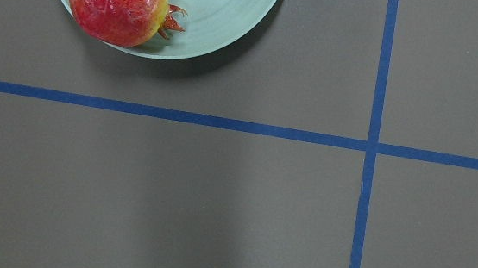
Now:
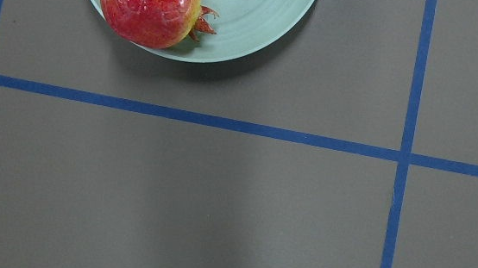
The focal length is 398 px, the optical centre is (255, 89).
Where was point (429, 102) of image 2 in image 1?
[394, 92]
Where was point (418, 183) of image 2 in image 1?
[386, 171]
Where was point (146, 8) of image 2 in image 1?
[112, 6]
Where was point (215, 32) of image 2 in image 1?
[184, 29]
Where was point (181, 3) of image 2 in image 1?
[147, 1]
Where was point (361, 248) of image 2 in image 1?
[332, 236]
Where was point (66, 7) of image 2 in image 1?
[41, 10]
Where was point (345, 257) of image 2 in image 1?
[317, 245]
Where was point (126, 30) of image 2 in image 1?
[94, 29]
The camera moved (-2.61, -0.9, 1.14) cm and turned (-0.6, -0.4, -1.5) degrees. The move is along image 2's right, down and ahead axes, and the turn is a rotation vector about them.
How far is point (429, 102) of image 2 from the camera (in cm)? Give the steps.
Same point in image 1: (394, 92)
Lens distortion: small
Corrected for the turn = (394, 92) rotated by (0.6, 0.4, 1.5) degrees = (397, 92)
Disparity in x = 397 - 429 = -32 px
Pixels from centre = 397 - 255 = 142 px
Depth = (focal length * move right - pixels from centre * move ahead) / disparity = (398 * (-2.61) - 142 * 1.14) / (-32) = (-1038.78 - 161.88) / (-32) = -1200.66 / (-32) = 37.5 cm
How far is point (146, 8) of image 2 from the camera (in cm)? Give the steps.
Same point in image 1: (112, 6)
Lens distortion: small
Corrected for the turn = (112, 6) rotated by (0.6, 0.4, 1.5) degrees = (117, -2)
Disparity in x = 117 - 146 = -29 px
Pixels from centre = 117 - 255 = -138 px
Depth = (focal length * move right - pixels from centre * move ahead) / disparity = (398 * (-2.61) - (-138) * 1.14) / (-29) = (-1038.78 - (-157.32)) / (-29) = -881.46 / (-29) = 30.4 cm
